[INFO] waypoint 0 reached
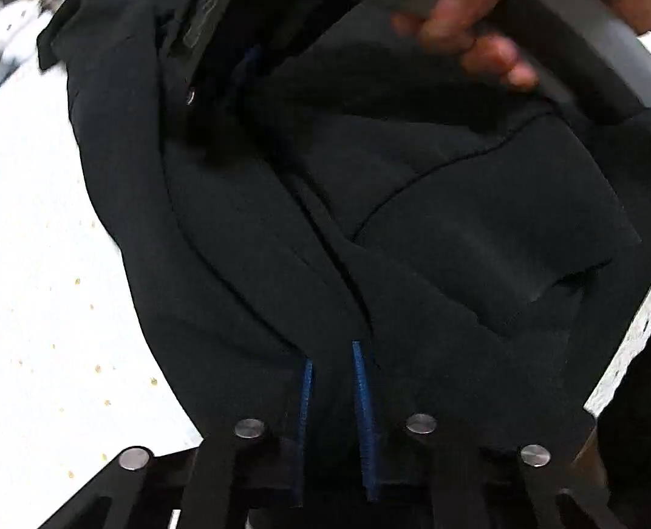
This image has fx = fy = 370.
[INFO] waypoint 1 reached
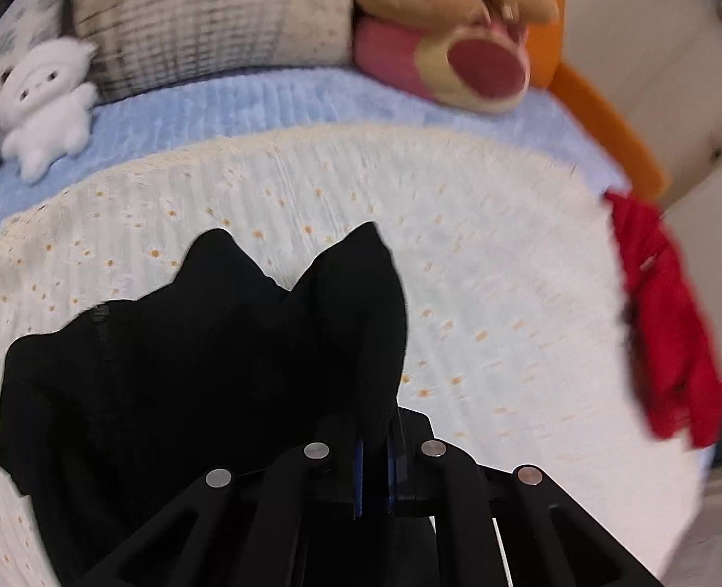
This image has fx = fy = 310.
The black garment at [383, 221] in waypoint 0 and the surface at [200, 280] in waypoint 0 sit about 8.1 cm from each other.
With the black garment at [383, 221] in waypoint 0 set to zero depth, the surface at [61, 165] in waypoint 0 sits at 11.6 cm.
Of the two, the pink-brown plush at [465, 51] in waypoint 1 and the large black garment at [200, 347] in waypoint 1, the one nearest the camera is the large black garment.
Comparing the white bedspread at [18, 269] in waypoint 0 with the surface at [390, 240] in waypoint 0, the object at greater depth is the white bedspread at [18, 269] in waypoint 0.
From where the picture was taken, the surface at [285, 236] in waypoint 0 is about 14.9 cm away.
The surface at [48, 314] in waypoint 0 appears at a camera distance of 21.2 cm.
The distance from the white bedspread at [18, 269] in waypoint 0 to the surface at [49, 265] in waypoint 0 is 5.8 cm.
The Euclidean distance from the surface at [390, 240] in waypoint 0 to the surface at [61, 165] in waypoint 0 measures 30.0 cm.
